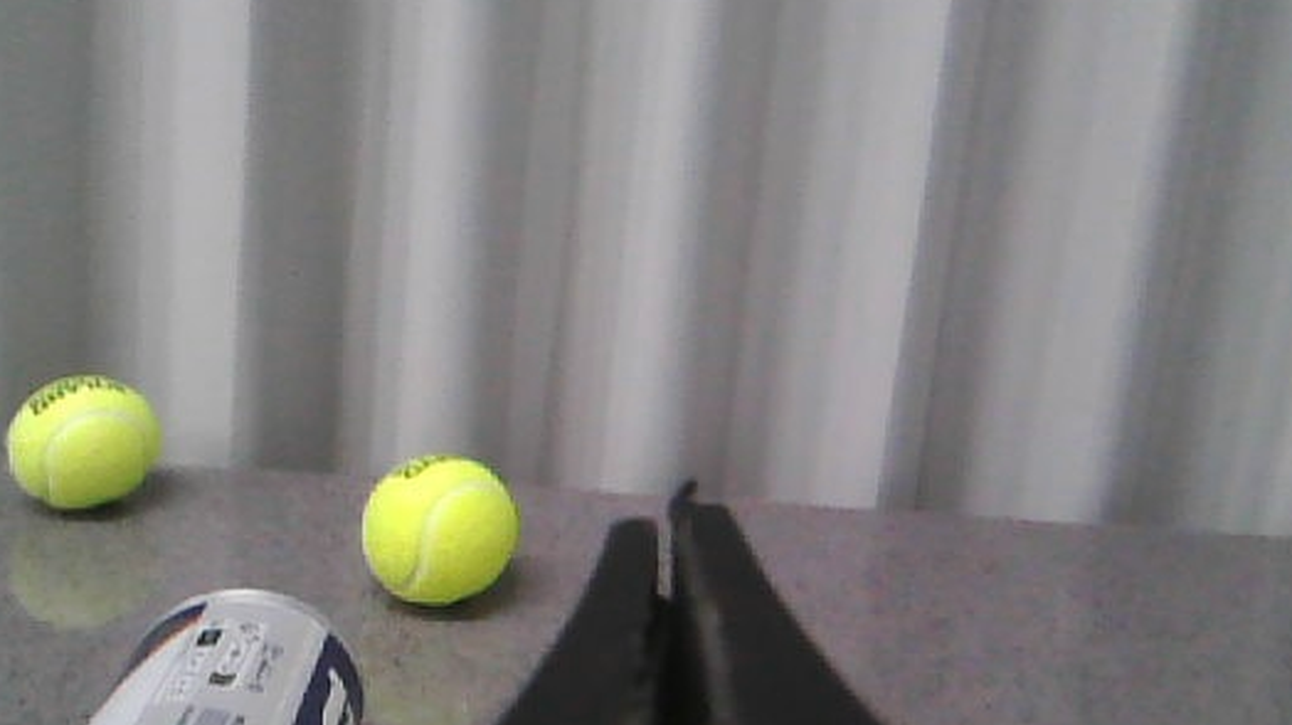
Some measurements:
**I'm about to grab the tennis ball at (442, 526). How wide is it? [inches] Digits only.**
2.7

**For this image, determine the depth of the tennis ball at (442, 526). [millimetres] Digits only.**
529

